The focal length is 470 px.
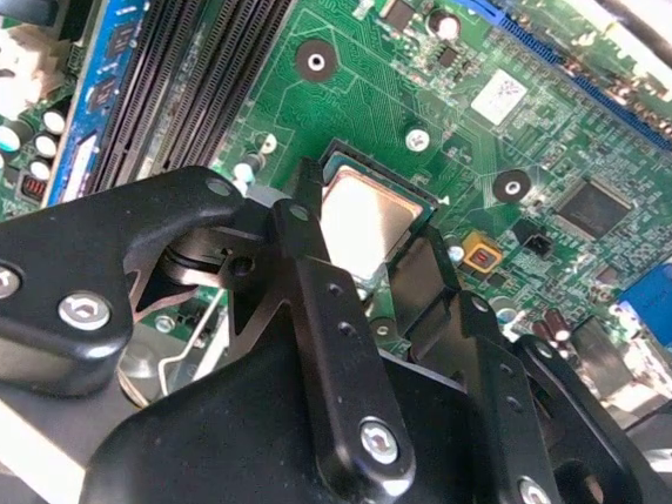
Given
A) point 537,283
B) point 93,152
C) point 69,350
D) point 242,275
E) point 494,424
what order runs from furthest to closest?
1. point 537,283
2. point 93,152
3. point 242,275
4. point 494,424
5. point 69,350

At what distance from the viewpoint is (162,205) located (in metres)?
0.094

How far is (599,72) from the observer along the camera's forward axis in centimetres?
9.5

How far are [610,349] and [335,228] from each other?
0.363 feet

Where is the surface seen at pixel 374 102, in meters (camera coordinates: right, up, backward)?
(0.011, 0.045, -0.138)

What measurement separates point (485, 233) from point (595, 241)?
0.039 meters

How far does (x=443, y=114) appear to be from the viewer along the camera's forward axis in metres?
0.140

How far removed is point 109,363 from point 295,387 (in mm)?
28

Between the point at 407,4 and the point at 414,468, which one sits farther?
the point at 407,4

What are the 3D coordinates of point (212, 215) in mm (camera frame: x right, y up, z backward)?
(-27, 8, -101)

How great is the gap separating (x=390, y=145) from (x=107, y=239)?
0.093 m

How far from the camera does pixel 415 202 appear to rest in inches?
5.94

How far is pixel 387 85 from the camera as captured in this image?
0.135 m

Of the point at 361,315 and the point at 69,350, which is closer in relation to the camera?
the point at 69,350

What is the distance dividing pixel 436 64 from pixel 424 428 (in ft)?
0.325

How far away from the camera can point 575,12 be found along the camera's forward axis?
0.063 metres

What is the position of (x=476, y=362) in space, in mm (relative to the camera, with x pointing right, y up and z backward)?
(29, -23, -98)

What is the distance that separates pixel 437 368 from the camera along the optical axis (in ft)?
0.380

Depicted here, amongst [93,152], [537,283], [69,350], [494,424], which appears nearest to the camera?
[69,350]

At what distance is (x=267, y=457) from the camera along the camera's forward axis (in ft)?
0.204

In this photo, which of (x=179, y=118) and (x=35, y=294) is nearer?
(x=35, y=294)

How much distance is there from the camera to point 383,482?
0.061 metres
